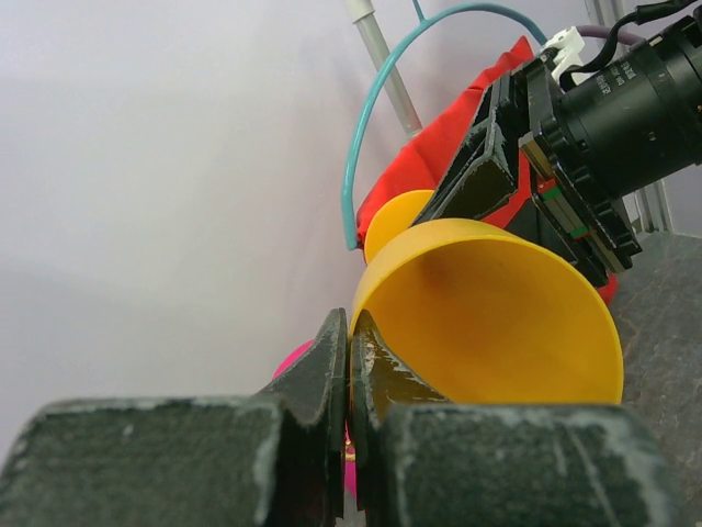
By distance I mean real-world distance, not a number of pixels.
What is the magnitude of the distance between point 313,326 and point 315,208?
0.529ft

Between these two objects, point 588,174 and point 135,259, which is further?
point 135,259

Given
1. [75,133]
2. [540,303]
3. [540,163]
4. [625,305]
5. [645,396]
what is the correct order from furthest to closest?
[625,305]
[645,396]
[75,133]
[540,163]
[540,303]

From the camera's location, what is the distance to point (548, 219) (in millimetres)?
182

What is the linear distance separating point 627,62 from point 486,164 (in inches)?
2.95

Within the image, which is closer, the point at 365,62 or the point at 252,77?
the point at 252,77

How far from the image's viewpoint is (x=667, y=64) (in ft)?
0.539

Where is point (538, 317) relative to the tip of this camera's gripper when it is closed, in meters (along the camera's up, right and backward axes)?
(0.000, 0.067, -0.003)

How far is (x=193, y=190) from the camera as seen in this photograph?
0.498 m

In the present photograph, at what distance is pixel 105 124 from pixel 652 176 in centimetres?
49.2

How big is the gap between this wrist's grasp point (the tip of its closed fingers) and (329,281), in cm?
43.0

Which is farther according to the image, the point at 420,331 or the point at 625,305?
the point at 625,305

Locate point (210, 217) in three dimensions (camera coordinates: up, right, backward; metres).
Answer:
(0.054, -0.177, -0.512)

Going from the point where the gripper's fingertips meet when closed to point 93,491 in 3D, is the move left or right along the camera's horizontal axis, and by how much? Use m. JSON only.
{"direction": "left", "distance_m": 0.016}

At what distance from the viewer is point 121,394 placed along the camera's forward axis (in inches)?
21.02

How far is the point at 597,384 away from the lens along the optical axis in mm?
127

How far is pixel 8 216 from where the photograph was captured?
45.0 cm

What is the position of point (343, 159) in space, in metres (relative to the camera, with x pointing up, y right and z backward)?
(0.131, -0.018, -0.545)

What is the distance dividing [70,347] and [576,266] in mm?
549

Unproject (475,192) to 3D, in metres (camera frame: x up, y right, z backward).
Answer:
(0.030, 0.050, -0.183)

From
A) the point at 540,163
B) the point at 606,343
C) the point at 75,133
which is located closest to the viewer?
the point at 606,343

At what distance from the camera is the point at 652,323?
57.6cm

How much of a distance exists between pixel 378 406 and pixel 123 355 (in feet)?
1.791

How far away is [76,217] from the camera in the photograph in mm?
468

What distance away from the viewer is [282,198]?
533mm

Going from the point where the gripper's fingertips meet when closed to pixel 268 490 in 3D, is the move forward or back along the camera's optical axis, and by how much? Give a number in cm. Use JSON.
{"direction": "back", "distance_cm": 11.7}

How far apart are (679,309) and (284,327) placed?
535 mm
